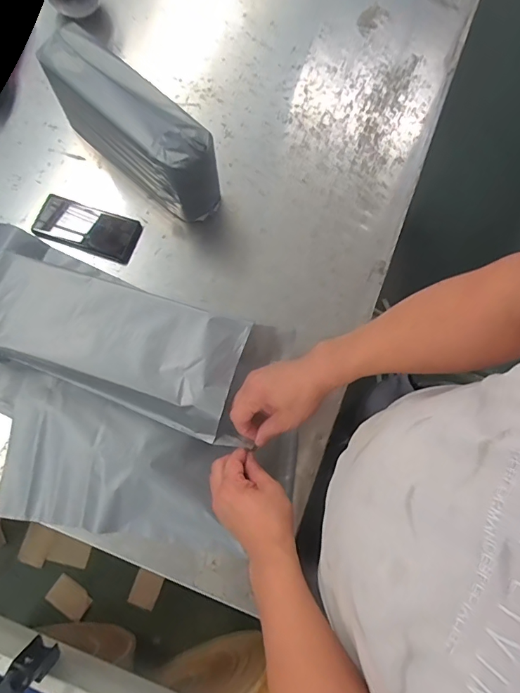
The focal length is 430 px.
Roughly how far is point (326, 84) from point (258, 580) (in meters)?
0.83

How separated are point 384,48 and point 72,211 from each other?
0.68 meters

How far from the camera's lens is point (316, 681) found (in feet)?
1.22

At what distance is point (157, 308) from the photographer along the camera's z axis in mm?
567

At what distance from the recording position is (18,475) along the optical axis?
0.61 m

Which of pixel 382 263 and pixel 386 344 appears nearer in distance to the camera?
pixel 386 344

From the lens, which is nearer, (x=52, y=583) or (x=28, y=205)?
(x=28, y=205)

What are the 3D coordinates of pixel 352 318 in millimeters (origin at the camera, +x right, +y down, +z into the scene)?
(145, -44, 679)

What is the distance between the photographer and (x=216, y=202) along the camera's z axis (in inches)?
28.56

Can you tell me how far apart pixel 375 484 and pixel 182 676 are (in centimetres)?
108.0

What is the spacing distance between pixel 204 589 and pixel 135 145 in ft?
2.07

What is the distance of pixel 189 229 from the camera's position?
738 millimetres

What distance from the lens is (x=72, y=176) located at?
76.2 cm

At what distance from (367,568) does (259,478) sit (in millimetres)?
218

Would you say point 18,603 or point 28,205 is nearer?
point 28,205

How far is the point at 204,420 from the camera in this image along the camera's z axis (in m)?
0.55

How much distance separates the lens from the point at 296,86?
80.7 cm

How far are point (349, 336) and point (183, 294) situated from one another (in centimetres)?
30.7

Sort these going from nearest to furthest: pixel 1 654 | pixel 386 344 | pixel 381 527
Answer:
pixel 381 527 → pixel 386 344 → pixel 1 654

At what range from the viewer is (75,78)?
0.65 meters

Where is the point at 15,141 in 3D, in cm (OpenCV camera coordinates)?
(-44.0, -36.8, 77.6)

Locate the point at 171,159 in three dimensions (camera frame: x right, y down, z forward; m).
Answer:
(-0.122, -0.260, 0.600)

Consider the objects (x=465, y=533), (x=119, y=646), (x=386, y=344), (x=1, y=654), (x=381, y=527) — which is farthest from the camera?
(x=119, y=646)
